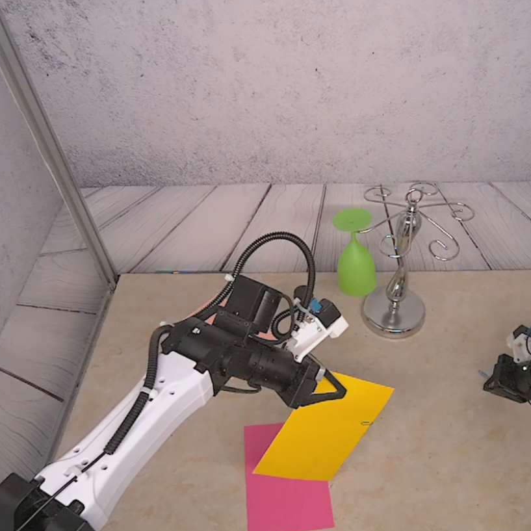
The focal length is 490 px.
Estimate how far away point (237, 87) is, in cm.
92.1
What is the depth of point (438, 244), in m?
0.904
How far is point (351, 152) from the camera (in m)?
1.023
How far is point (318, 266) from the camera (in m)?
1.254
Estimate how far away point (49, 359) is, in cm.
102.2
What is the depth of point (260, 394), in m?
0.669
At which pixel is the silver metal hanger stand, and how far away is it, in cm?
(421, 203), 92.5 cm
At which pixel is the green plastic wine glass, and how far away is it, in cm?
(356, 277), 101.6 cm
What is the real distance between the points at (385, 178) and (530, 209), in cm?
35.3
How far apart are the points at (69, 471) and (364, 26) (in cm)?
81.3
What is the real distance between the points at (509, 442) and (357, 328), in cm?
39.6
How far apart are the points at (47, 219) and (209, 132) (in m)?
0.379
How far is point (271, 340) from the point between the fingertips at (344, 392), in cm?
14.2
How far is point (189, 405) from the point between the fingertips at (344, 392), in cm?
26.8
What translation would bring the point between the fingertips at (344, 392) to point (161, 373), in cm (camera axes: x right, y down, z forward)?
-20.4, -5.5, -20.4
